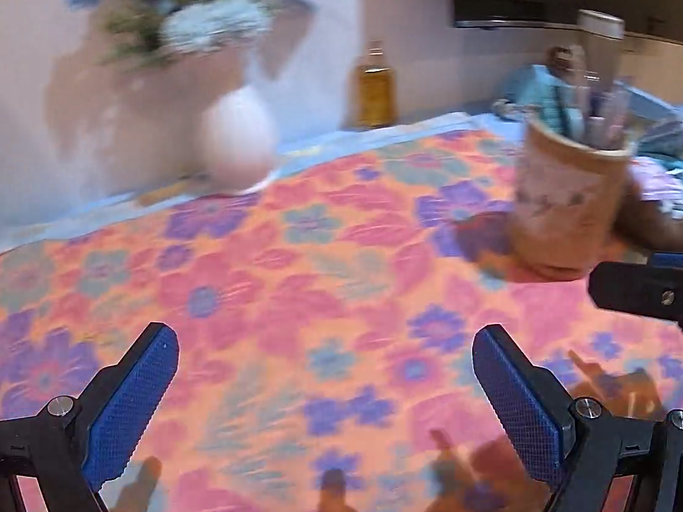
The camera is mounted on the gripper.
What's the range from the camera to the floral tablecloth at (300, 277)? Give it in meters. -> Looks like 0.315 meters.
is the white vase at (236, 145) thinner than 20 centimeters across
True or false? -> true
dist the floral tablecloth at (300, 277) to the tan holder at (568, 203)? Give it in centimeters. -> Close to 22.1 centimeters.
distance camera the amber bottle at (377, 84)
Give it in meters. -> The depth is 0.516 meters.
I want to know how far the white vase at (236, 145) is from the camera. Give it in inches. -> It's about 15.3 inches away.
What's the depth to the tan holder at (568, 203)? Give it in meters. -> Approximately 0.234 meters.
